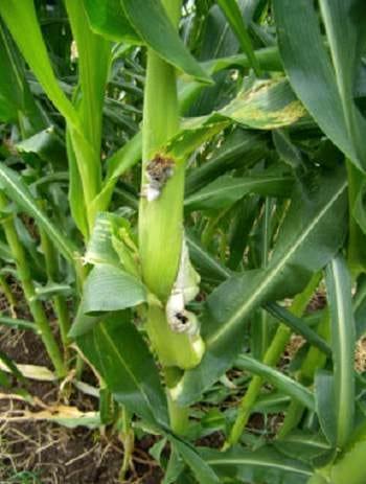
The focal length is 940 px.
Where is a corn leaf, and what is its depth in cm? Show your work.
Location: (271, 281)
Edge pixels: (177, 396), (346, 183)
Apparent size = sqrt((346 - 177)^2 + (396 - 183)^2) = 272 px
Actual size: about 27.0 cm
Depth = focal length * actual size / apparent size = 940 * 27.0 / 272 = 93.3 cm
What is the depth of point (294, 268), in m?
0.920
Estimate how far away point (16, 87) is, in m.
1.032
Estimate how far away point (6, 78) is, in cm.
101.9
